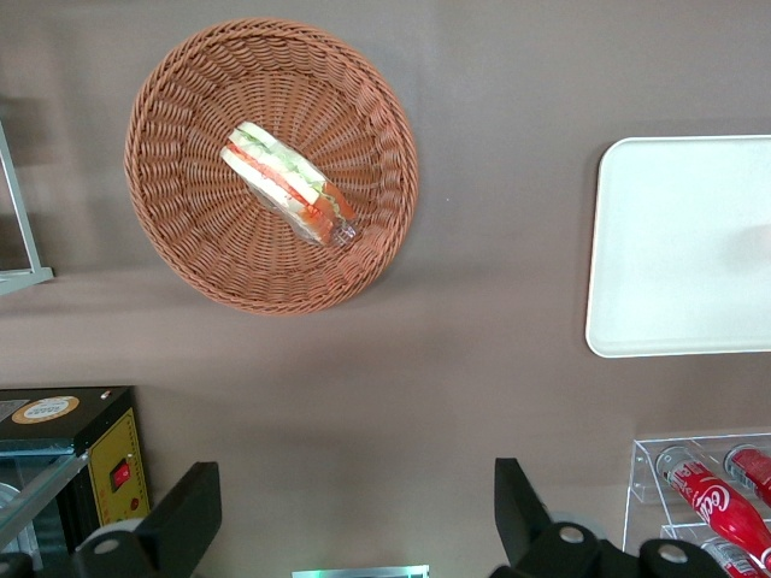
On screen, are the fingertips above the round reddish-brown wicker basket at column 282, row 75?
no
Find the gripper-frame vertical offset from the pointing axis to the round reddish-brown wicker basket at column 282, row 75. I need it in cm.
22.7 up
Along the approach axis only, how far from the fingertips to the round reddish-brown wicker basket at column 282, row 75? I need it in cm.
36.9
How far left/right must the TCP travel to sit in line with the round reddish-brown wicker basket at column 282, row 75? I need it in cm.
9.8 to the left
